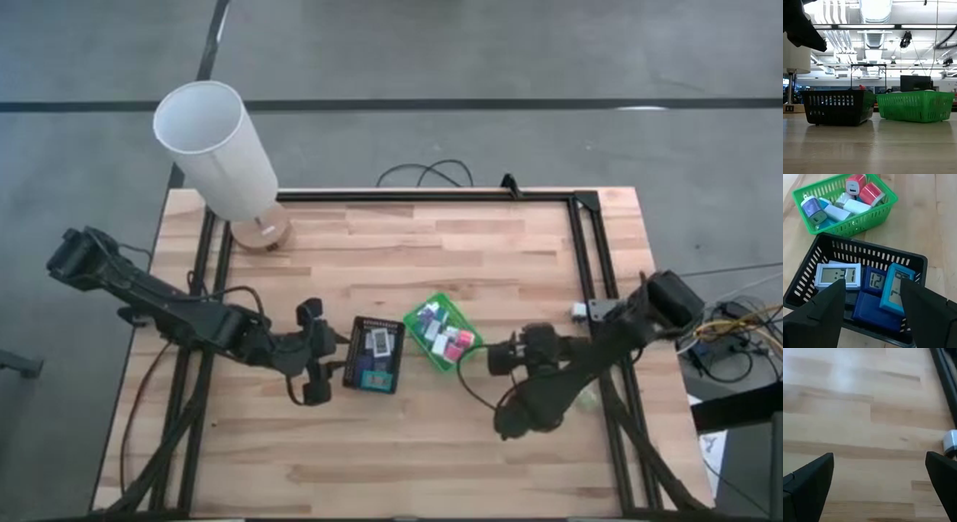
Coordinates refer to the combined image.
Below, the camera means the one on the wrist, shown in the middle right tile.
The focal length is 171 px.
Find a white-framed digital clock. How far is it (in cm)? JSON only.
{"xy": [838, 274], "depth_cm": 23.7}
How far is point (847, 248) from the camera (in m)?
0.251
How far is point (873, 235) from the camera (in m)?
0.310
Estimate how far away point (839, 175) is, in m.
0.313
